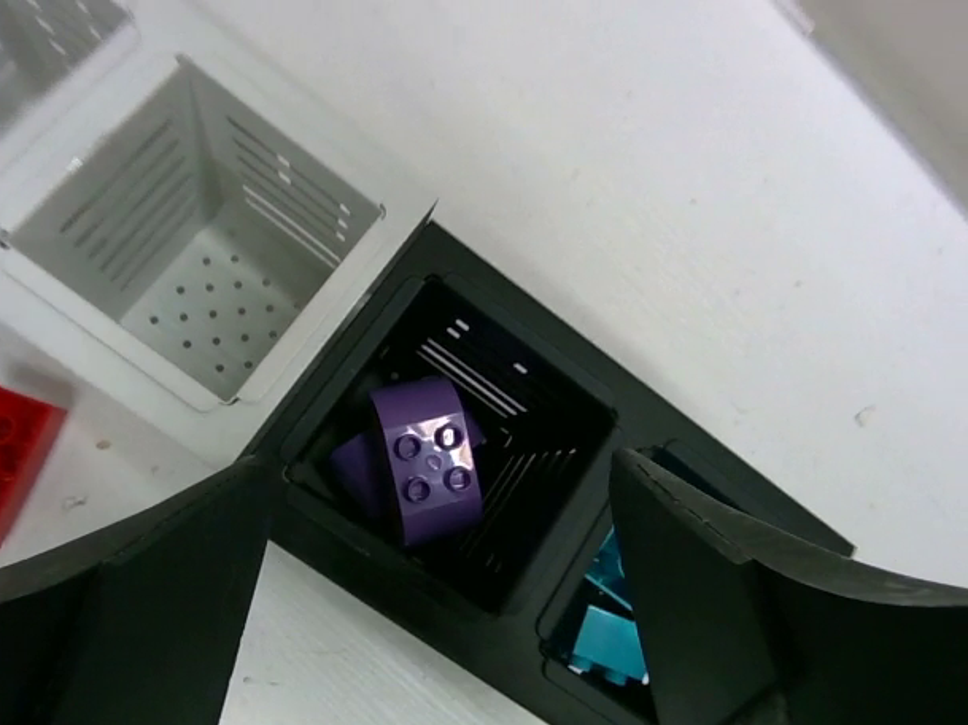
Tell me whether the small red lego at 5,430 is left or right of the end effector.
left
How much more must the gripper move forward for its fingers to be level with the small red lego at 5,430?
6.9 cm
